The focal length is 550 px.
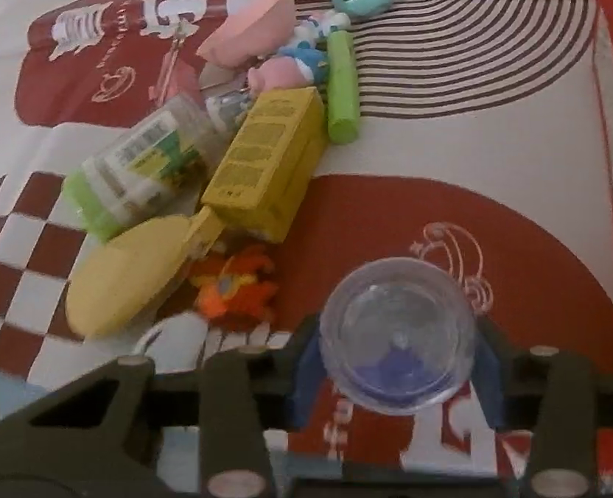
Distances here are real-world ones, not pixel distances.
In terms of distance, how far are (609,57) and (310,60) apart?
0.15 meters

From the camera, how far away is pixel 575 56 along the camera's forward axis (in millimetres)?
265

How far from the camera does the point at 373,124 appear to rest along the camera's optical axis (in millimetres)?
273

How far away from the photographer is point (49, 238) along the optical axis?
29.9cm

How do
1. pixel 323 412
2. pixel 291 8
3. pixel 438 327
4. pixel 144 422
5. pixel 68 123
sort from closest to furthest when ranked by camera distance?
pixel 144 422 → pixel 438 327 → pixel 323 412 → pixel 291 8 → pixel 68 123

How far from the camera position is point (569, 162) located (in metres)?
0.23

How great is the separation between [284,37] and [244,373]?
0.25 meters

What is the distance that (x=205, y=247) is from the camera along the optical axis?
9.70 inches

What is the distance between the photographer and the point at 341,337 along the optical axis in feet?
0.45

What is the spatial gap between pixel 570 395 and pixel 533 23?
274 millimetres

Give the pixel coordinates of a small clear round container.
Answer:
(398,338)

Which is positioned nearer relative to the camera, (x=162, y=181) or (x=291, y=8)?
(x=162, y=181)

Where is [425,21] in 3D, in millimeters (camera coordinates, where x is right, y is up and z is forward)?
(69, 136, 303)

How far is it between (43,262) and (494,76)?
0.27 meters

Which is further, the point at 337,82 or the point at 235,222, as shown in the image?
the point at 337,82

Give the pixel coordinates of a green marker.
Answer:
(342,95)

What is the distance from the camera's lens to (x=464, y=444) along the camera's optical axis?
185 mm

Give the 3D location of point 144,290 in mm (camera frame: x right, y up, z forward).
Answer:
(-73, -19, 239)

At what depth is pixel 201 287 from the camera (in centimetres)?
24.8
